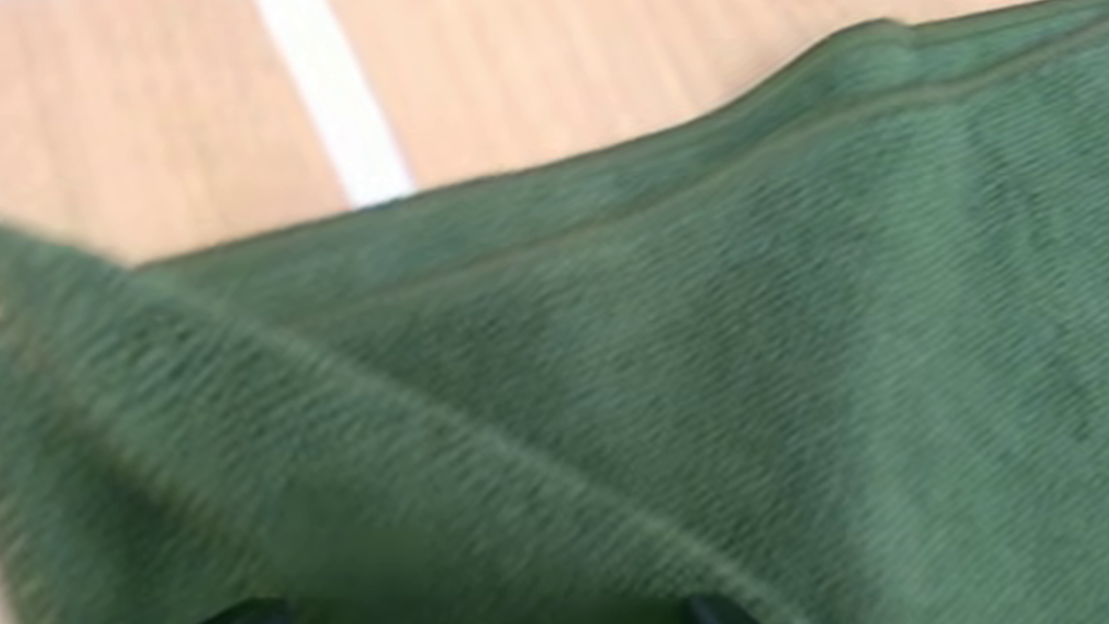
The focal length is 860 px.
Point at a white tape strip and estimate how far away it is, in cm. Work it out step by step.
Location: (326, 80)
Edges: (298, 91), (359, 61)
Size in the image = √((359 − 298)² + (91 − 61)²) = 68 px
Real size ≈ 1.4 cm
Depth = focal length × real size ÷ size in the image = 860 × 1.4 ÷ 68 = 17.7 cm
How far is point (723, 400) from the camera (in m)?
0.165
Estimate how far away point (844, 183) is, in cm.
18.8
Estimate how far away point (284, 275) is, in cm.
14.6
